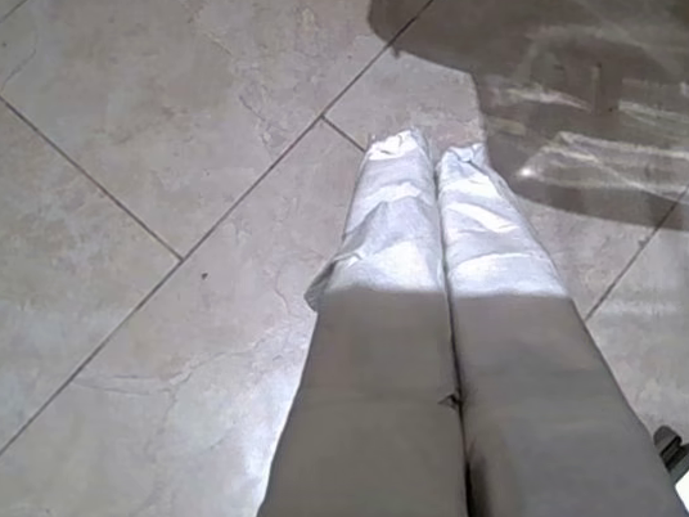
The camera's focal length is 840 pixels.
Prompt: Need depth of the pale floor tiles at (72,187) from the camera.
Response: Depth: 867 millimeters.

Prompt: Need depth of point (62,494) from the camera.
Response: Depth: 790 millimeters.

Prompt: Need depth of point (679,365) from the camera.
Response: Depth: 814 millimeters.

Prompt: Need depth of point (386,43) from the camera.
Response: Depth: 907 millimeters.

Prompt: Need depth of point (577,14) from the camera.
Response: Depth: 915 millimeters.

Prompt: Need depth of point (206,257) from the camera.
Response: Depth: 846 millimeters.

